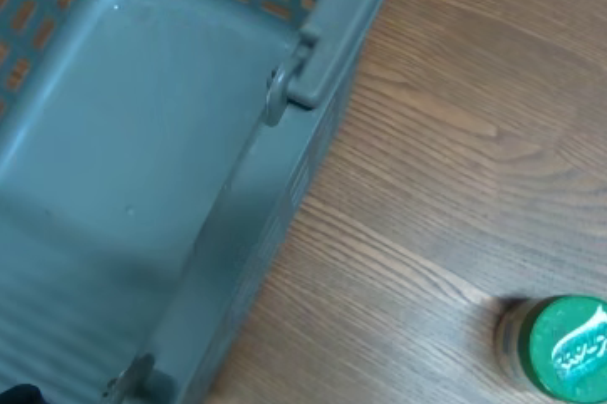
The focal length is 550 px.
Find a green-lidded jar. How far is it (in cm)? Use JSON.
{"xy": [564, 334], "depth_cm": 32.6}
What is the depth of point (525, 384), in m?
0.390
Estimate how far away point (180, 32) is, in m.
0.449
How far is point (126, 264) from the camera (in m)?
0.415
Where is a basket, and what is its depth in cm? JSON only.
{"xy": [76, 77], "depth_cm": 44.4}
